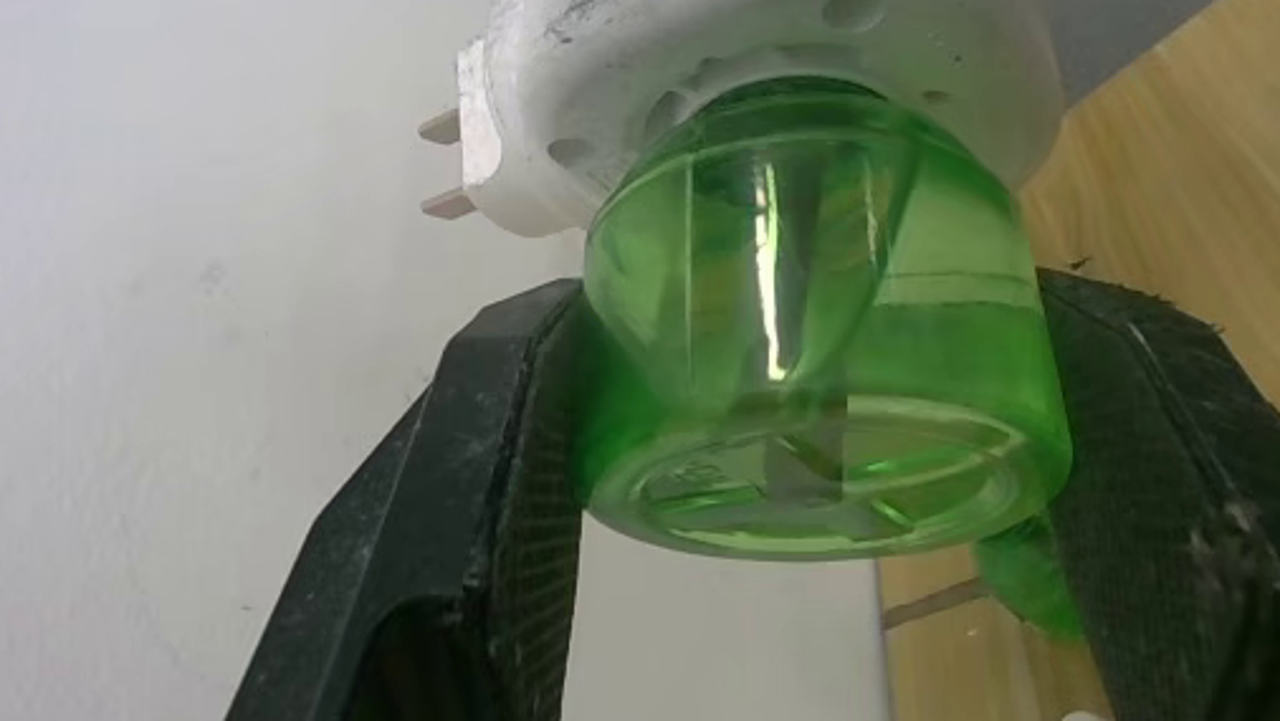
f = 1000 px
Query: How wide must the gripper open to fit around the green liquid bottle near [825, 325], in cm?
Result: It's about 3.7 cm across.
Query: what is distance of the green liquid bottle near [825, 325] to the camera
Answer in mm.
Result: Depth: 73 mm.
